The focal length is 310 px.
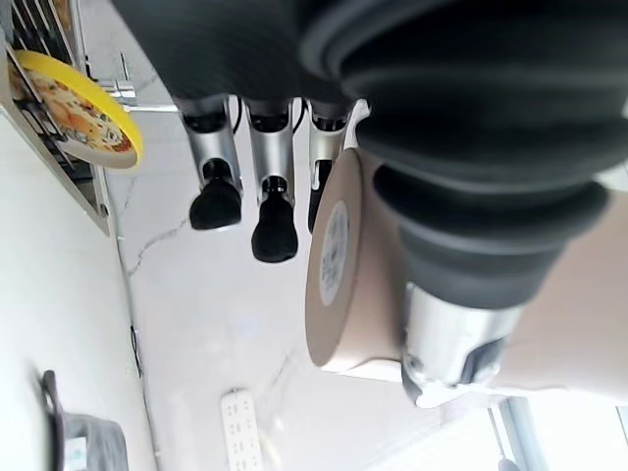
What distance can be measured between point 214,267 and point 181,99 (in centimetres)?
68.5

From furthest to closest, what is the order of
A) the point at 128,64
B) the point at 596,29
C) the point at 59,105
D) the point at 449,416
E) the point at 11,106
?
the point at 449,416 > the point at 128,64 > the point at 59,105 > the point at 11,106 > the point at 596,29

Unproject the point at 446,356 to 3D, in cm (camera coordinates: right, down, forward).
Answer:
(3.4, 2.7, 8.1)

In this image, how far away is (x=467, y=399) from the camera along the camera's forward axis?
93.6 cm

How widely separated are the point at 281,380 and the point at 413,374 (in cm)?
71.2

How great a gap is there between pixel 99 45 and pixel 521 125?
1043mm

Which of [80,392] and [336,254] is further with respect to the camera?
[80,392]

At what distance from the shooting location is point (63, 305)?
31.1 centimetres

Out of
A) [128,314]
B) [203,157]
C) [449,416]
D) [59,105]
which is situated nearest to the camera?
[203,157]

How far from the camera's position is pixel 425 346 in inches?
3.27

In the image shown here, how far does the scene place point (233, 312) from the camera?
0.732 meters

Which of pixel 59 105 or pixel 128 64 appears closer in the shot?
pixel 59 105

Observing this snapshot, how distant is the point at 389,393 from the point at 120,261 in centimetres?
73.8

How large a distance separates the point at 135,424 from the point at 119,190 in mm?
488

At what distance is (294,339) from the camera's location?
30.44 inches

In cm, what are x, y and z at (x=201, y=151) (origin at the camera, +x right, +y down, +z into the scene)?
(-4.5, -3.9, 11.7)

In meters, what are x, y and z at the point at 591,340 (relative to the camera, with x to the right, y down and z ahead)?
(0.088, 0.028, 0.099)

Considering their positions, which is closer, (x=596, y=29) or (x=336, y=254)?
(x=596, y=29)

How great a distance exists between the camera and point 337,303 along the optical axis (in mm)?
98

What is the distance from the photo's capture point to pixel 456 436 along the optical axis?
89.0 centimetres

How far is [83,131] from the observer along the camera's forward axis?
1.441 feet

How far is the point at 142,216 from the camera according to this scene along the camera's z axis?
2.317ft

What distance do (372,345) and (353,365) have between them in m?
0.011
